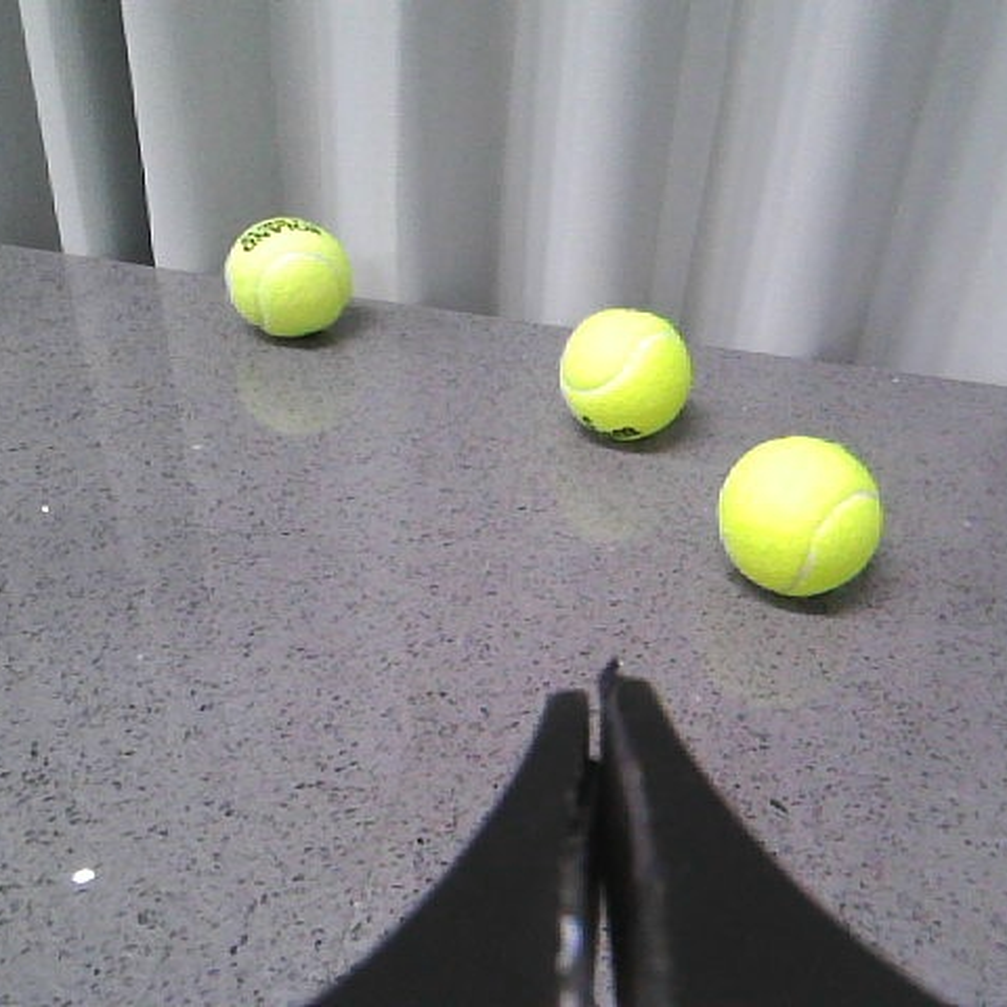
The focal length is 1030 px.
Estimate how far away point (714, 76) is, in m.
0.596
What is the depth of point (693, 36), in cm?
58.2
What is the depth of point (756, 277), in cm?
64.3
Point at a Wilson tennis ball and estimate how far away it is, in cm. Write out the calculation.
Pixel: (624, 357)
Endpoints: (561, 374), (691, 374)
Size in the image = 691 - 561 = 130 px
Physical size ≈ 6.6 cm
Depth = focal length × physical size / size in the image = 1030 × 6.6 / 130 = 52.3 cm
